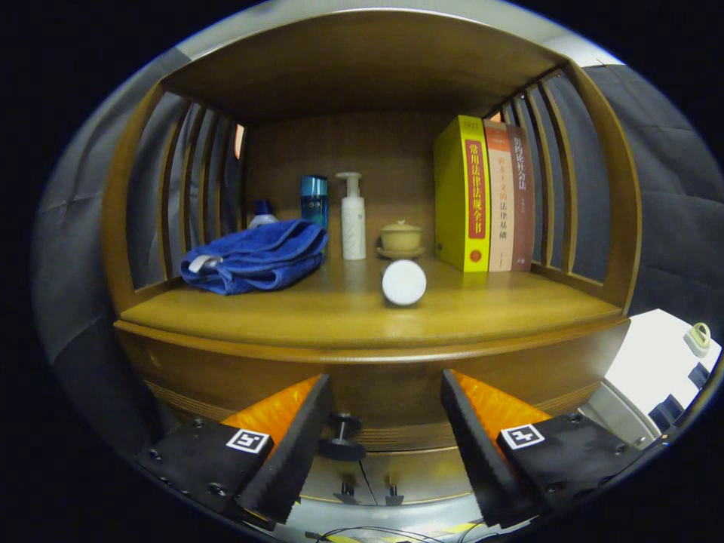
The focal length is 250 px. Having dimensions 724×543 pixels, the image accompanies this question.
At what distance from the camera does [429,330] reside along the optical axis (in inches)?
6.25

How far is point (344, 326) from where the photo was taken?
0.18 meters

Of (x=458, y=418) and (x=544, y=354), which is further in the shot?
(x=544, y=354)

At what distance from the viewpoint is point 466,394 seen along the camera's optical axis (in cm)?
10.3

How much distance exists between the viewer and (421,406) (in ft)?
0.47

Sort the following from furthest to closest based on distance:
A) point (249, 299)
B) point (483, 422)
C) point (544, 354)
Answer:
1. point (249, 299)
2. point (544, 354)
3. point (483, 422)

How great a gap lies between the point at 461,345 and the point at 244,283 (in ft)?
0.77

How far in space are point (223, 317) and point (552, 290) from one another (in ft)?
1.12

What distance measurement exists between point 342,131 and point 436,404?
55.0 centimetres

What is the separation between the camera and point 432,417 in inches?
5.77

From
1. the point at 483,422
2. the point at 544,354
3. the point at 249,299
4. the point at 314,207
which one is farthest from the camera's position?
the point at 314,207

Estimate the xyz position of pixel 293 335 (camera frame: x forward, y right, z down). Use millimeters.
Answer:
(162, -48, 50)

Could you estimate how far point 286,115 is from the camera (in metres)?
0.42

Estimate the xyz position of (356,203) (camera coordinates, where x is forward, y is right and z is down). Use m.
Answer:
(0.447, -0.012, -0.146)

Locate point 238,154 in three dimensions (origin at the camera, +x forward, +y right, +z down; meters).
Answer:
(0.443, -0.283, -0.300)

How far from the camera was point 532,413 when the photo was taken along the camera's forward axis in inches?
2.74

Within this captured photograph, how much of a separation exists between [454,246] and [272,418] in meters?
0.36

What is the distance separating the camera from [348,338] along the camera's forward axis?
6.18 inches

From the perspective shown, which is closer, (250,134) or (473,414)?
(473,414)

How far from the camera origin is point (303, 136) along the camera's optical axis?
453 millimetres

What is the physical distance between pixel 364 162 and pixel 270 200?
21.8 cm

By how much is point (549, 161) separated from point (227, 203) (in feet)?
1.90

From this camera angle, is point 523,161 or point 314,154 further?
point 314,154
